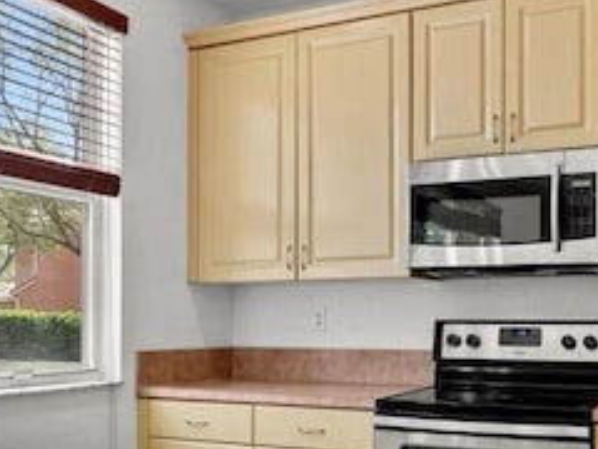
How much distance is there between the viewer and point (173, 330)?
11.3ft

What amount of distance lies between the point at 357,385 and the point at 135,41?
1579 millimetres

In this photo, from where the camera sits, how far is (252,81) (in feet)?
11.2

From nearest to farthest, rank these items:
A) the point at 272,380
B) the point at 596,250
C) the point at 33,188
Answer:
the point at 596,250
the point at 33,188
the point at 272,380

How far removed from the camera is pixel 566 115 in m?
2.66

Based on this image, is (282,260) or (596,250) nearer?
(596,250)

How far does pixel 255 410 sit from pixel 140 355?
22.5 inches

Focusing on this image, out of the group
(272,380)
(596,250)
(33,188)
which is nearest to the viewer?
(596,250)

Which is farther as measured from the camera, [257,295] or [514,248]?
[257,295]

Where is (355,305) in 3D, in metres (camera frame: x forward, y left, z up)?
(3.41, -0.25, -0.35)

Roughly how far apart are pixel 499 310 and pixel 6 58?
1.89 m

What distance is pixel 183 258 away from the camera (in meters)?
3.51

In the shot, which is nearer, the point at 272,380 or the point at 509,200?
the point at 509,200

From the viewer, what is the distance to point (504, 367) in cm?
288

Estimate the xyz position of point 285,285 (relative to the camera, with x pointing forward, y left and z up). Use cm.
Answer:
(364, 5, -28)

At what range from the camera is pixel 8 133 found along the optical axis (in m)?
2.85

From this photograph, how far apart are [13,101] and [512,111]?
5.38ft

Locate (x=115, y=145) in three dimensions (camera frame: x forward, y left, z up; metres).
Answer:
(3.22, 0.65, 0.27)

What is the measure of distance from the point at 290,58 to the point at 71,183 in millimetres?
960

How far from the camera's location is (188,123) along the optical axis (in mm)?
3573

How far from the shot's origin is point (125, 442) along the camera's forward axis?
3154 mm

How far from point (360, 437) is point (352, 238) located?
0.79 m

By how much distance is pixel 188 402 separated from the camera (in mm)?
3117
